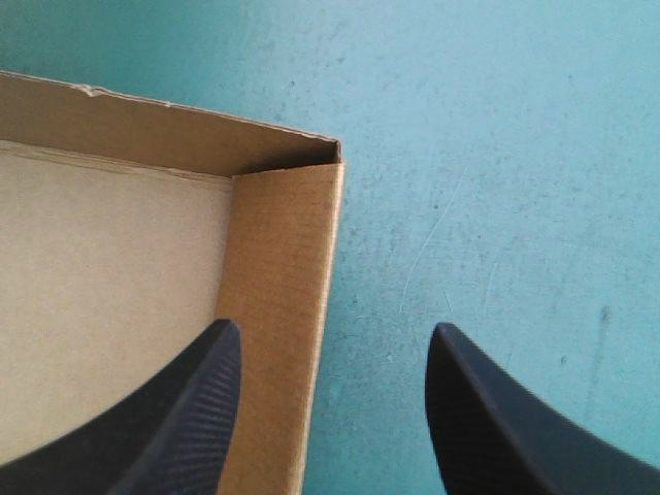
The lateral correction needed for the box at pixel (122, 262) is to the left.
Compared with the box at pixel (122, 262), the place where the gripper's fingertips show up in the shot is lower.
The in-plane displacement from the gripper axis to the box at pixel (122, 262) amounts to 12 cm left and 5 cm down.
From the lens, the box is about 29 cm away.
